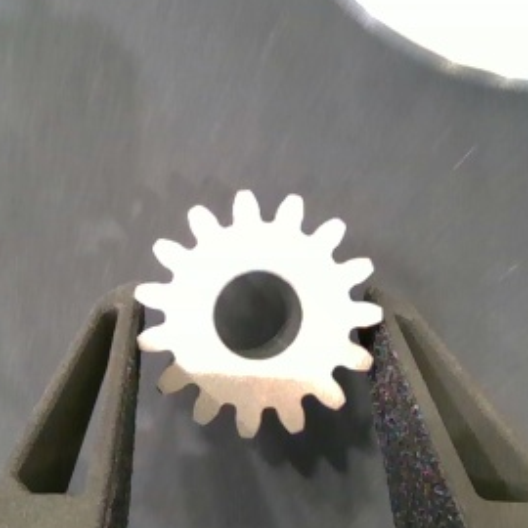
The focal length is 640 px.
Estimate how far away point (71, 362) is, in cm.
9.7
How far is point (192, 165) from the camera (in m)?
0.158
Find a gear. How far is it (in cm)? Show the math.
Position in the image: (261, 376)
Edges: (250, 192), (267, 408)
Apparent size = √((267 - 250)² + (408 - 192)²) = 217 px
Actual size ≈ 3.5 cm
Depth = focal length × actual size / apparent size = 640 × 3.5 / 217 = 10.3 cm
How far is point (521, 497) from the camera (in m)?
0.081
